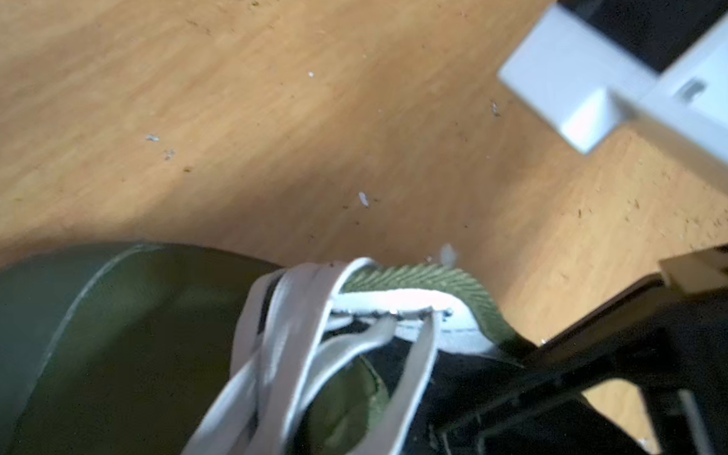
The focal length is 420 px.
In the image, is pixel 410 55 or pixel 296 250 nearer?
pixel 296 250

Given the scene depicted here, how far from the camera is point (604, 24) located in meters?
0.105

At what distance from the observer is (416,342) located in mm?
111

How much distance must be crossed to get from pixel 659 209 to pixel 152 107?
0.308 m

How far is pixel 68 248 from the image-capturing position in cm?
15.1

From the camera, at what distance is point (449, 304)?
4.80 inches

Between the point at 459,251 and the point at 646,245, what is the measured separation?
5.16 inches

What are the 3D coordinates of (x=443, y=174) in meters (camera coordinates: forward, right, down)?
(0.242, 0.042, -0.027)

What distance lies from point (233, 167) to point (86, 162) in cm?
6.4

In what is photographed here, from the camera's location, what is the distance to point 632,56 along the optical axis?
10.2 cm

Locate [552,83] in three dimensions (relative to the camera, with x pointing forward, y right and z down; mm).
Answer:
(108, 43, -32)

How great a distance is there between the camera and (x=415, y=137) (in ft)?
0.796

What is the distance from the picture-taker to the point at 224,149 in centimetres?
19.7

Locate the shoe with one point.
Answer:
(83, 383)

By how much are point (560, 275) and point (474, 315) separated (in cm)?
14.5

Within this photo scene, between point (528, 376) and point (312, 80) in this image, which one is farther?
point (312, 80)

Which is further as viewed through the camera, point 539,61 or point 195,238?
point 195,238

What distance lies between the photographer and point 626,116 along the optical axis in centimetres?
10.7
